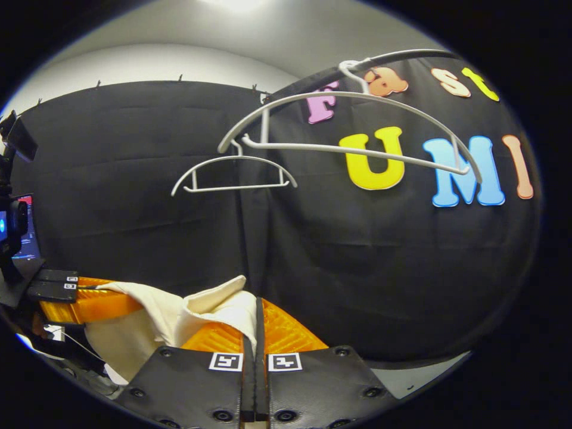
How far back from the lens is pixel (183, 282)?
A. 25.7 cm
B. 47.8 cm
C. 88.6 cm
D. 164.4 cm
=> C. 88.6 cm
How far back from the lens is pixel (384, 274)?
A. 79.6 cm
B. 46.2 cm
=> A. 79.6 cm
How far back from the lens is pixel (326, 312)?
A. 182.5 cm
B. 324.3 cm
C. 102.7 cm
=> C. 102.7 cm
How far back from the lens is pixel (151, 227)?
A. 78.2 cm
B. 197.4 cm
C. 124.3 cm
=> A. 78.2 cm
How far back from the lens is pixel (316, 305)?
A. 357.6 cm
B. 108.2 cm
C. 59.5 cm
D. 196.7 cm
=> B. 108.2 cm
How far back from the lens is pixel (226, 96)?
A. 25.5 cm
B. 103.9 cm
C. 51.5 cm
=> B. 103.9 cm
